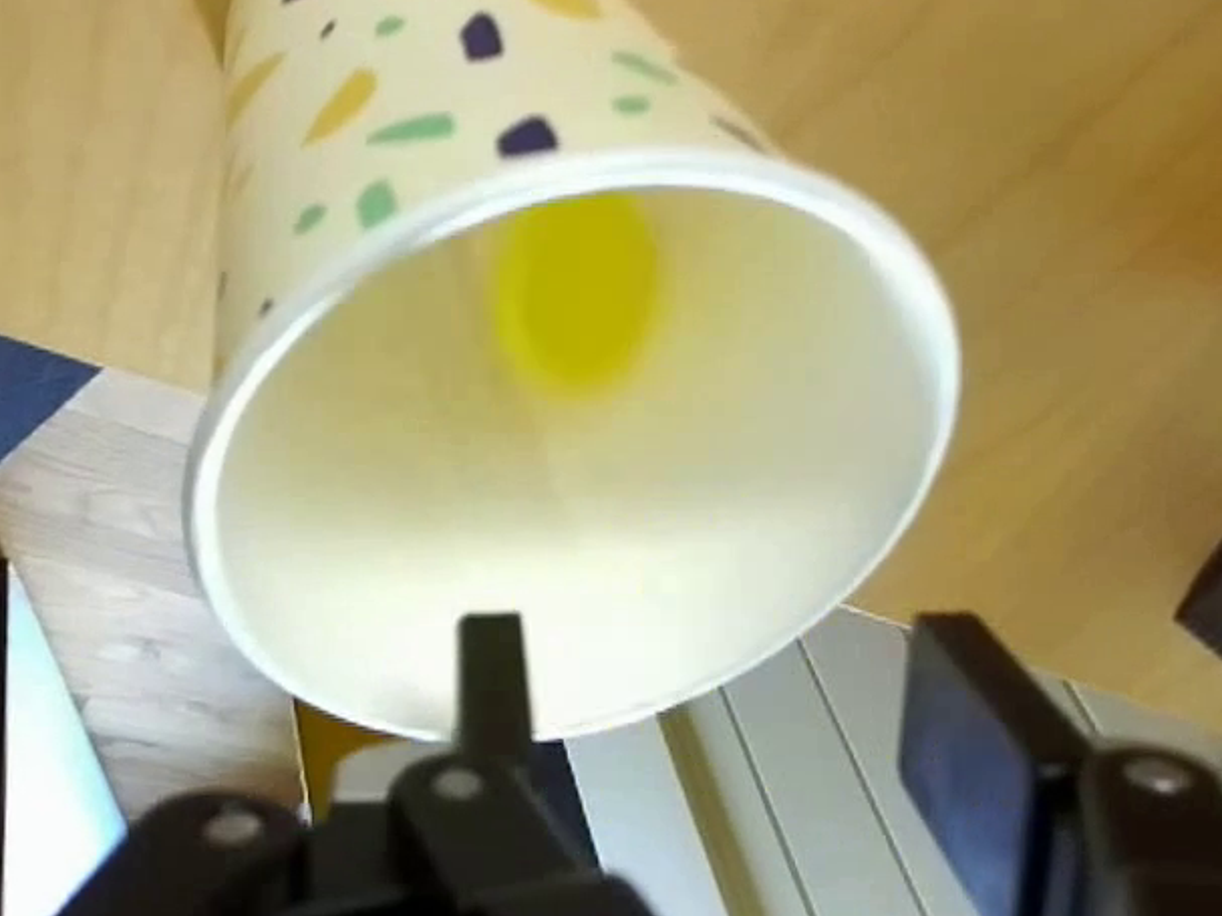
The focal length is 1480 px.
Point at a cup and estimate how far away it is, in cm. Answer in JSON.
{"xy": [580, 415], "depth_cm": 22.0}
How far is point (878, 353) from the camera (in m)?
0.174
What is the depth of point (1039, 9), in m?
0.265
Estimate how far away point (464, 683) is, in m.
0.147
